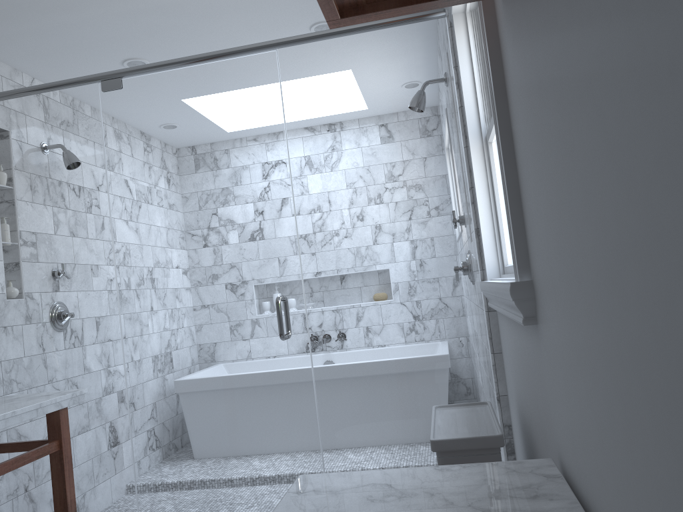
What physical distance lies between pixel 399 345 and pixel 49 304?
3449mm

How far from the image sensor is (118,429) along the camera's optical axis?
17.2 ft

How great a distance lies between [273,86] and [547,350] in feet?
22.9

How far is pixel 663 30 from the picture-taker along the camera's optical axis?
1.48ft

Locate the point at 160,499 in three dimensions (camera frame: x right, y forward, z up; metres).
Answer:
(-1.49, 4.87, -2.01)

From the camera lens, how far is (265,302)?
21.4 feet

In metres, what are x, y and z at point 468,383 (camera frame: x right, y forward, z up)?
(1.35, 6.30, -1.36)

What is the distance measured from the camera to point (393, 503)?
107 cm

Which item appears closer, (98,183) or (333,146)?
(98,183)

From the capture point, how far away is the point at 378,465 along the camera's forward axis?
4864 mm

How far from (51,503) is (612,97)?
5398mm

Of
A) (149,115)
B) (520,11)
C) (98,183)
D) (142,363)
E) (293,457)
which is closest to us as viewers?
(520,11)

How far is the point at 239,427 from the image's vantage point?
5.34m

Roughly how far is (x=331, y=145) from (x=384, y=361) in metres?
3.07

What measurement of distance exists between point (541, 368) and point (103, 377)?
4876 millimetres

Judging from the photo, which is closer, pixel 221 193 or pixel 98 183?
pixel 98 183

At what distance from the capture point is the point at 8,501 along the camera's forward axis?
4.71 m

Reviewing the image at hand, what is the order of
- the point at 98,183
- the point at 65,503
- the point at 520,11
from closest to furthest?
the point at 520,11
the point at 65,503
the point at 98,183

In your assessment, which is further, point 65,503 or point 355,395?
point 355,395

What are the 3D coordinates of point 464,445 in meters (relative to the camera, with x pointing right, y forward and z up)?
(0.33, 1.58, -0.50)

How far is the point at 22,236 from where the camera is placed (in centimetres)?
568

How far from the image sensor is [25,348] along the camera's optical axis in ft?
16.9

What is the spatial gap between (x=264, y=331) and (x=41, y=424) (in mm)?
2284
